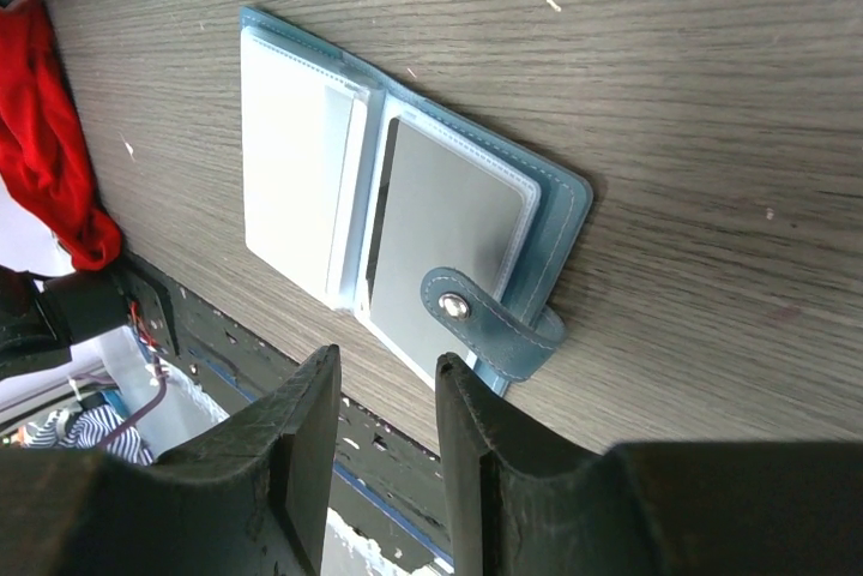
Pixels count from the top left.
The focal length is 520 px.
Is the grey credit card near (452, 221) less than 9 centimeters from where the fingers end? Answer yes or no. Yes
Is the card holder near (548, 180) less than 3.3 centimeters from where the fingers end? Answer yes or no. No
